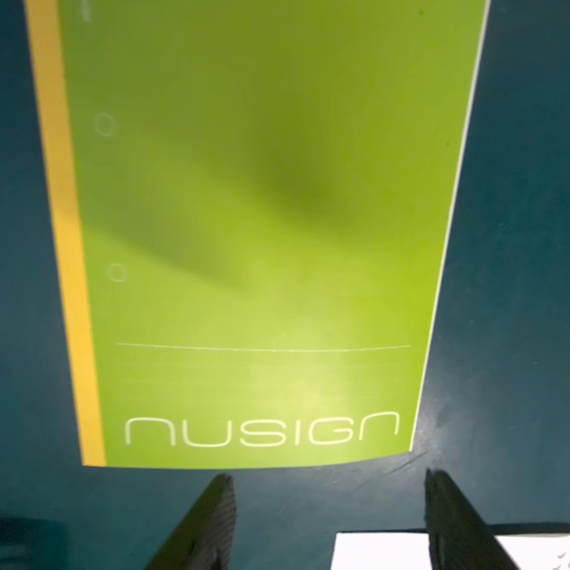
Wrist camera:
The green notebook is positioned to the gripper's left.
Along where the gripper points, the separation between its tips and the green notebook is 8 cm.
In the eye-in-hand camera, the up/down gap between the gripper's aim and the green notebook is 5 cm up.
